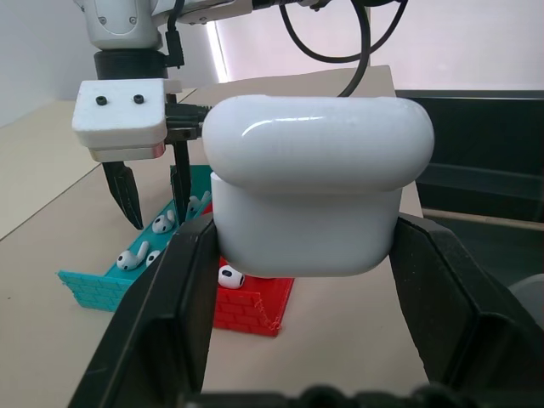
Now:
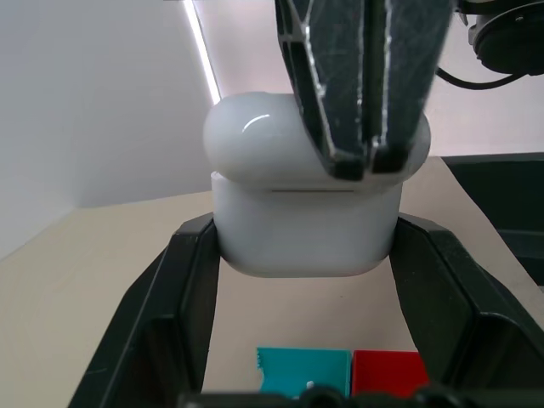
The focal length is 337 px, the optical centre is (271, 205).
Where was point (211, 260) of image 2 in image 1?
on the gripper
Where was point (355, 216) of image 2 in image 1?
moved
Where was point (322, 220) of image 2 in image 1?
moved
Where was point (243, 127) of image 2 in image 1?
moved
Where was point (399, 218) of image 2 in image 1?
on the gripper
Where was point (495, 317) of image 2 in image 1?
on the gripper
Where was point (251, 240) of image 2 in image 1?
moved
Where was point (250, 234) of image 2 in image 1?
moved
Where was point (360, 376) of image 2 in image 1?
hidden
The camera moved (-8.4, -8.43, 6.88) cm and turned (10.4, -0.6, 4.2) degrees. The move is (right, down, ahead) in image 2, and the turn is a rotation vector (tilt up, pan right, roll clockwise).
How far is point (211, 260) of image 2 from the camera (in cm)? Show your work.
Match in image 1: it moves with the camera, so can't triangulate
Depth ≈ 8.5 cm
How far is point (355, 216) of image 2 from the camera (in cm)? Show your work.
Match in image 1: it moved, so can't triangulate
Depth ≈ 8.3 cm
